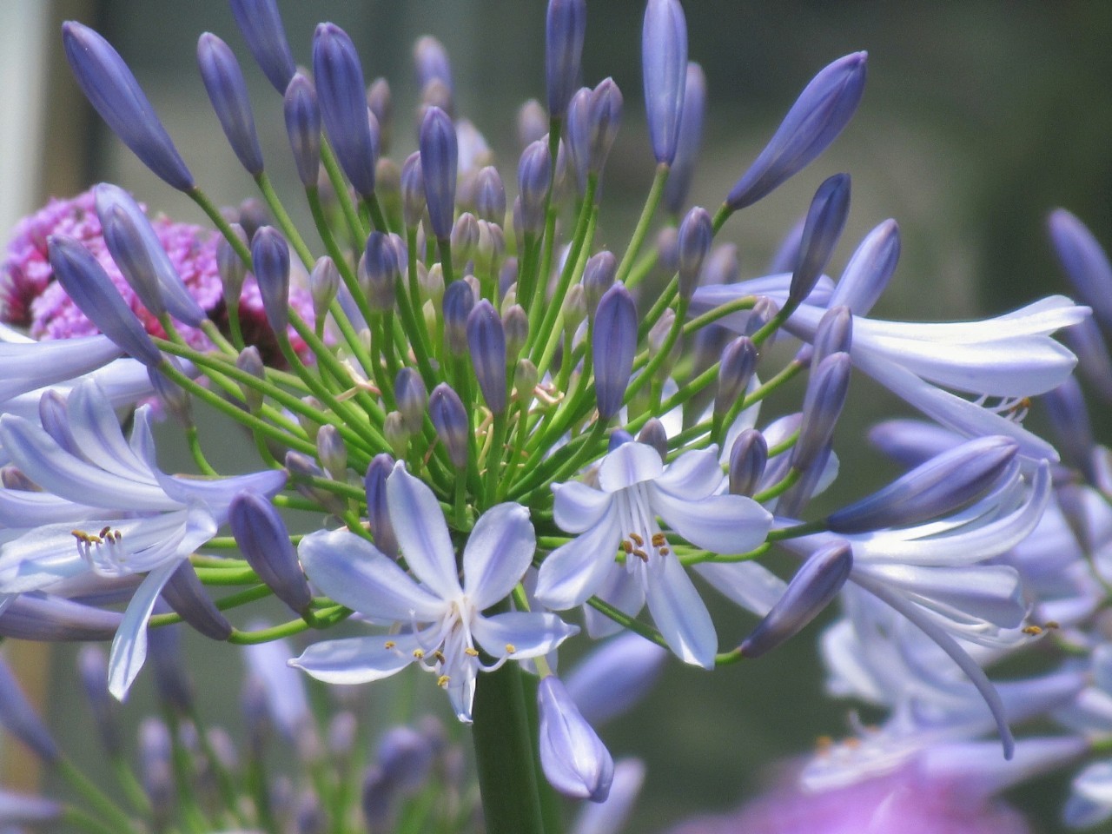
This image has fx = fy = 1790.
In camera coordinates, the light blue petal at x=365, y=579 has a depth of 26 cm.
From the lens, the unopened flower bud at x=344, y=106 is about 29 cm away.
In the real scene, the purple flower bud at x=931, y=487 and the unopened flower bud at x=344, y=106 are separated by 11 cm, point to point.
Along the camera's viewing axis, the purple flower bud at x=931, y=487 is 28 cm out.
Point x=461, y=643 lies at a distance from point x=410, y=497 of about 3 cm.
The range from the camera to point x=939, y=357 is 30 cm.
